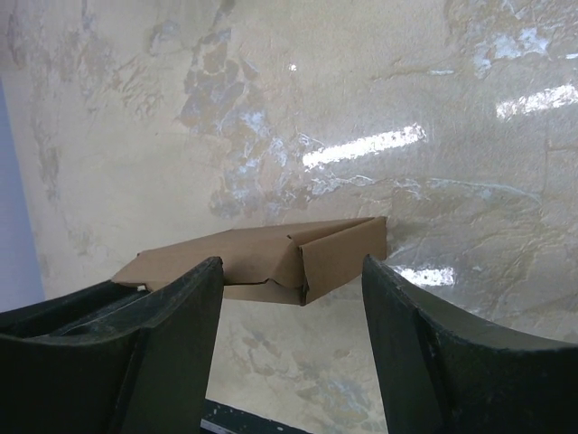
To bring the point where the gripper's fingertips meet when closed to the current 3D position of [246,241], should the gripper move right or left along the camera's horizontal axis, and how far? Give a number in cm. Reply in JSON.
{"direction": "left", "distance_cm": 2.3}

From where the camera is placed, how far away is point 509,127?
16.3cm

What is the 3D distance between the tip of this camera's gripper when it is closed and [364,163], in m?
0.091

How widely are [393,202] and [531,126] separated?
2.95 inches

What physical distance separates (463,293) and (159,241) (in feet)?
0.947

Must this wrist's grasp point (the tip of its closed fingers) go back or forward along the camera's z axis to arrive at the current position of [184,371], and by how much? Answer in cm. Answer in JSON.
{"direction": "back", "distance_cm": 5.4}

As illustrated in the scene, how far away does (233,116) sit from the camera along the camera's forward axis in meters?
0.272

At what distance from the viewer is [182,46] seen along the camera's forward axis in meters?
0.297

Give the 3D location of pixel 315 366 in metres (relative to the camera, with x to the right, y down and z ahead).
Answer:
(0.014, 0.104, 0.257)

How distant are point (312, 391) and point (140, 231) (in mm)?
246

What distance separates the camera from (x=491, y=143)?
0.553 ft

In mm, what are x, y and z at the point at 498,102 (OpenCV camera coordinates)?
(95, -56, 164)

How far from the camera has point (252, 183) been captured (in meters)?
0.269

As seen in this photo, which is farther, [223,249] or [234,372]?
[234,372]

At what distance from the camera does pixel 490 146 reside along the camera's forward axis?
0.169 metres

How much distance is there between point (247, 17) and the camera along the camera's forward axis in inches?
9.85

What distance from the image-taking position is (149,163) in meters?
0.353

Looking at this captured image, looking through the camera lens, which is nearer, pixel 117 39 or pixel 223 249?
pixel 223 249

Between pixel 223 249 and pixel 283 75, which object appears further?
pixel 283 75

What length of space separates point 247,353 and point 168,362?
0.762ft

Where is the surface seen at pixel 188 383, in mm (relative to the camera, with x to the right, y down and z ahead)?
(-30, 45, 98)

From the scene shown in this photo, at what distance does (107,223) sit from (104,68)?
0.177 meters

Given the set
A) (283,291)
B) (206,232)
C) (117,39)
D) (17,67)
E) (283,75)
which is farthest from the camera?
(17,67)

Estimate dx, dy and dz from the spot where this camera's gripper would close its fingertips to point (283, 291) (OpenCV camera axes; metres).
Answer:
(-0.004, 0.011, 0.002)

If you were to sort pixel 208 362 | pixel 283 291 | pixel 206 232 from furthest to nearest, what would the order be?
pixel 206 232 > pixel 283 291 > pixel 208 362

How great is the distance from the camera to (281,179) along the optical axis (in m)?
0.252

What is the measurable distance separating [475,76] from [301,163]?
0.113 m
